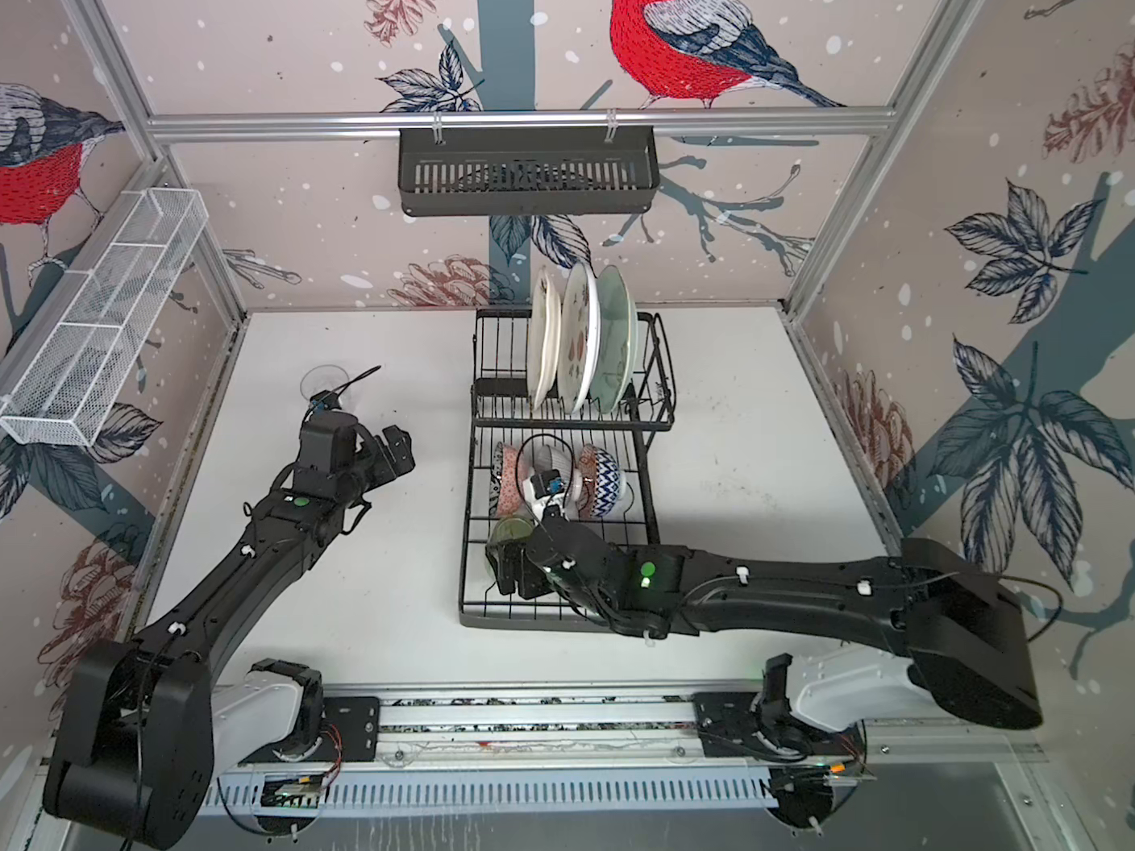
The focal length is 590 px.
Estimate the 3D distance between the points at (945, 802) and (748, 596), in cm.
49.1
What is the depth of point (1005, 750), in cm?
73.3
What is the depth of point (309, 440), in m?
0.655
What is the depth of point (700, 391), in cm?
109.2
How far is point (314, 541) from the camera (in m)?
0.608
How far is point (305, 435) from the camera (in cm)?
65.5
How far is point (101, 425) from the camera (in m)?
0.685
